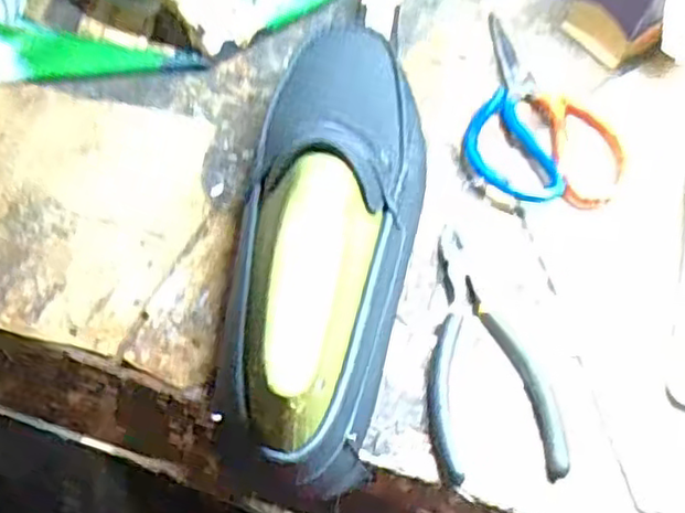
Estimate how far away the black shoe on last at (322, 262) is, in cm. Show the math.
Edge pixels: (370, 29), (274, 489)
Physical span parallel to the image plane ≈ 25.3 cm
Span in pixels = √((370 − 274)² + (489 − 29)²) = 470 px
Focal length ≈ 750 px
Distance = focal length × physical span ÷ span in pixels = 750 × 25.3 ÷ 470 = 40.4 cm
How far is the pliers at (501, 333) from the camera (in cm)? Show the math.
Edge pixels: (447, 225), (555, 481)
Physical span parallel to the image plane ≈ 15.4 cm
Span in pixels = √((555 − 447)² + (481 − 225)²) = 278 px
Distance = focal length × physical span ÷ span in pixels = 750 × 15.4 ÷ 278 = 41.5 cm
